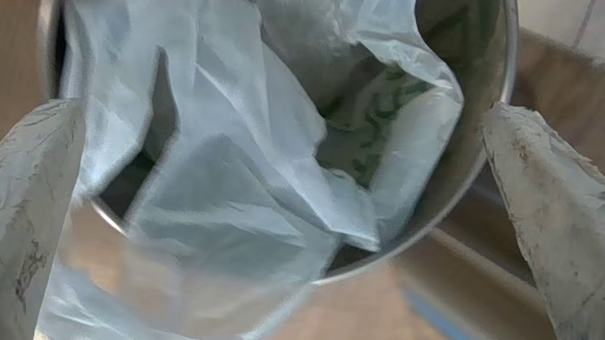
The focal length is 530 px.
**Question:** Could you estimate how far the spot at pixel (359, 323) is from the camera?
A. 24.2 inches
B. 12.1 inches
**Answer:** A

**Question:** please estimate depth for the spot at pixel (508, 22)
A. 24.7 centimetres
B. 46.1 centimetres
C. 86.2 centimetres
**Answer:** A

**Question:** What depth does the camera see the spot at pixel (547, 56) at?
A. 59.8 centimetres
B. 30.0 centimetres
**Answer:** A

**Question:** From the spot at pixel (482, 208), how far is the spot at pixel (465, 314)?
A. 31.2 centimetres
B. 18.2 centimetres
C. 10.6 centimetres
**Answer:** C

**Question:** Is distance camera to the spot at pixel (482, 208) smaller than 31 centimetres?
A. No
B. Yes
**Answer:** A

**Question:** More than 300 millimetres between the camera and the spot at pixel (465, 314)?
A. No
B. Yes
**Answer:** B

